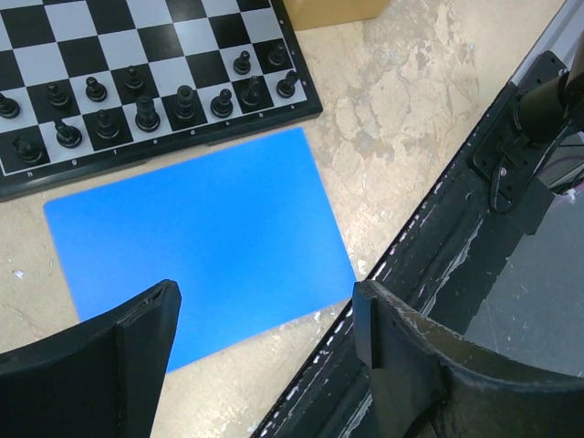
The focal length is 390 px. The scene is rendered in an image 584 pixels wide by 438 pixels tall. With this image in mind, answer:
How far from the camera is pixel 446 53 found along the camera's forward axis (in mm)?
445

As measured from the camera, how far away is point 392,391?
10.6 centimetres

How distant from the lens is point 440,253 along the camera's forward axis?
398mm

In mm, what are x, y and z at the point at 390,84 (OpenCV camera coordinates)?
(104, -143, 417)

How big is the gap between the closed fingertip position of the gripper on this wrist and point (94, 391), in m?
0.075

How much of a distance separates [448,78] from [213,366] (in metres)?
0.388

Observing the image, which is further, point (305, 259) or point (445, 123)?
point (445, 123)

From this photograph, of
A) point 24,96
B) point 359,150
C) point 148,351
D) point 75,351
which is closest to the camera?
point 75,351

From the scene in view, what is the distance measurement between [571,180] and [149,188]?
46.8 centimetres

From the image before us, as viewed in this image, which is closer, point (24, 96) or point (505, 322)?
point (24, 96)

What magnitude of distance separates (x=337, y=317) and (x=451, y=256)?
0.137 metres

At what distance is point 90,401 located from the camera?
8.0 centimetres

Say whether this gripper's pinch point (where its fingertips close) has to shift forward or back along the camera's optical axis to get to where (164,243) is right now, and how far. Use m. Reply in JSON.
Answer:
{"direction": "forward", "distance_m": 0.175}

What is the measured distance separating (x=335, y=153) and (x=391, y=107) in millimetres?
87

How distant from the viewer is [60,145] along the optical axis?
0.987 feet

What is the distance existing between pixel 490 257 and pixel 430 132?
0.147 metres

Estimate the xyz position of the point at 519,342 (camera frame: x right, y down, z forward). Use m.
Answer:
(0.238, 0.129, 0.405)

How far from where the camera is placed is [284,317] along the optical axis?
33.8cm

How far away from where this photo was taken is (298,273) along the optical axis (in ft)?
1.136

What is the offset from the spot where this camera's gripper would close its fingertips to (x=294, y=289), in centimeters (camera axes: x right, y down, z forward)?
(1.0, 3.5, 19.5)

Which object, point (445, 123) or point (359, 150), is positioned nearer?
point (359, 150)

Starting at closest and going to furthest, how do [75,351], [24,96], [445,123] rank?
1. [75,351]
2. [24,96]
3. [445,123]

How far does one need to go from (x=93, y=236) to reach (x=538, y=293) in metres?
0.445

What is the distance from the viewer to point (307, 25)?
0.390m

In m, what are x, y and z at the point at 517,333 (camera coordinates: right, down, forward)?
(0.236, 0.120, 0.406)

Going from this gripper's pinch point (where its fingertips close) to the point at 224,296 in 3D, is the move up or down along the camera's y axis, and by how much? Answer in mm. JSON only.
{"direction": "down", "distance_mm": 38}

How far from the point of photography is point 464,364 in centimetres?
7.3
